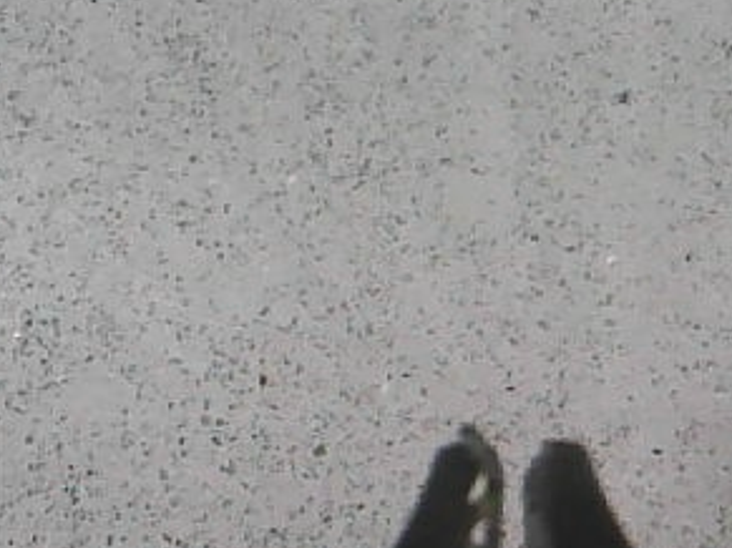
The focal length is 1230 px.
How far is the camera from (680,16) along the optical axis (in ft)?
1.260

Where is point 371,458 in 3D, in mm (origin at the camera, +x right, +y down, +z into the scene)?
(2, 52, 351)

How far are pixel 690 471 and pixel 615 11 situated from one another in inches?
5.90

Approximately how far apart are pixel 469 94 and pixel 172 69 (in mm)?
98

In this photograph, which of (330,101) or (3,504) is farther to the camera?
(330,101)

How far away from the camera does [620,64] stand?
382 mm

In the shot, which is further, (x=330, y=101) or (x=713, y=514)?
(x=330, y=101)

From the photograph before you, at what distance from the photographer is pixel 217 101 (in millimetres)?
400

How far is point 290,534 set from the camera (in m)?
0.347

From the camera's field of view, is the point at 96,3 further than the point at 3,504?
Yes

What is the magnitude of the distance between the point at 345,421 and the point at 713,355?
0.106 m

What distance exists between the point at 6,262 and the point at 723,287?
216 mm

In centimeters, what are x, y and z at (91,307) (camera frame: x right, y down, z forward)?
(-8.1, 1.0, 38.1)

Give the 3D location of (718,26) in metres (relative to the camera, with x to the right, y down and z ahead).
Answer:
(0.112, -0.079, 0.381)

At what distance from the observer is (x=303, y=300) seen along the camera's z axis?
371 mm

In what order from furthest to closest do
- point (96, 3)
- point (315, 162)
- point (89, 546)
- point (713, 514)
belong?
point (96, 3) > point (315, 162) > point (89, 546) > point (713, 514)

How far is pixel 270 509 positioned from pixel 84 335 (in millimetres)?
79

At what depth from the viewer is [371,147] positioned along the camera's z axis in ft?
1.264

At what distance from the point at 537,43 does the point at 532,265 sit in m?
0.076

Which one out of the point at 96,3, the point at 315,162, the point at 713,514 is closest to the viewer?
the point at 713,514

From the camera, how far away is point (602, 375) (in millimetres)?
347

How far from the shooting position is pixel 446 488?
10.5 centimetres

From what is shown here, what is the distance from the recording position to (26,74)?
1.361 feet
